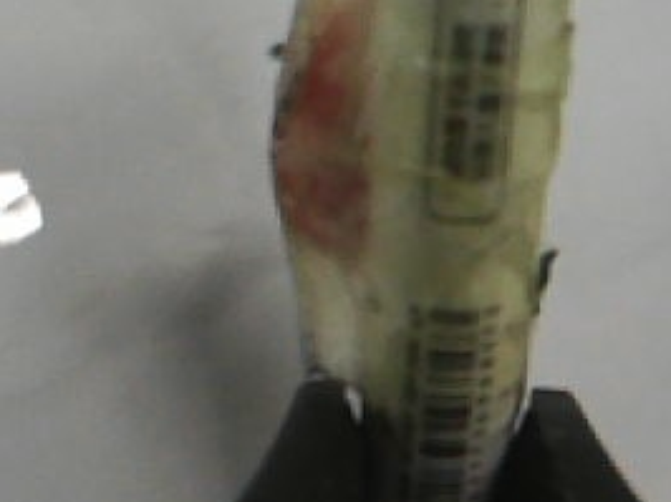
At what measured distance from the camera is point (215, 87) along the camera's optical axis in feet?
0.511

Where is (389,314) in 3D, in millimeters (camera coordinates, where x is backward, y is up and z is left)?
(-103, -5, -5)

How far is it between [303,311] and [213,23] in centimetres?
5.2

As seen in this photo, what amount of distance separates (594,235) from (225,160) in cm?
6.0

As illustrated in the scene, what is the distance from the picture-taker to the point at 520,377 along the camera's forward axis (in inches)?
4.29

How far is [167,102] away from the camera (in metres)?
0.153

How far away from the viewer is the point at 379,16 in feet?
0.300

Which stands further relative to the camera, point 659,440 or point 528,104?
point 659,440

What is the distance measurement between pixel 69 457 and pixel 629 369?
8.5 cm

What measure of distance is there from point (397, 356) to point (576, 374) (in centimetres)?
8.7

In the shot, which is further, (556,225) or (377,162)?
(556,225)

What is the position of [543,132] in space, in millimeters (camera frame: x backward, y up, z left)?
(-92, 9, -16)

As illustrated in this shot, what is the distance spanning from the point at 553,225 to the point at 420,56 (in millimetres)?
97

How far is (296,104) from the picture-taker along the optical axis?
0.107 meters

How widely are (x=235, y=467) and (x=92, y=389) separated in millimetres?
22

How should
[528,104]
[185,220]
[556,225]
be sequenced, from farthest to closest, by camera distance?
[556,225], [185,220], [528,104]

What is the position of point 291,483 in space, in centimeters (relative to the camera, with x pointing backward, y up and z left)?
(-9.5, -1.7, 0.3)

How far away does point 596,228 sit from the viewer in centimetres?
18.5

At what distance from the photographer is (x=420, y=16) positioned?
0.087m

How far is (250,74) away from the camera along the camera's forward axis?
0.517 ft

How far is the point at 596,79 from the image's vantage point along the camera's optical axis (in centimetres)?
18.2

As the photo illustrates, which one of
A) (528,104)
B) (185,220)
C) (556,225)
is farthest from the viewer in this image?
(556,225)

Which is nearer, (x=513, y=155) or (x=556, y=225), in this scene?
(x=513, y=155)
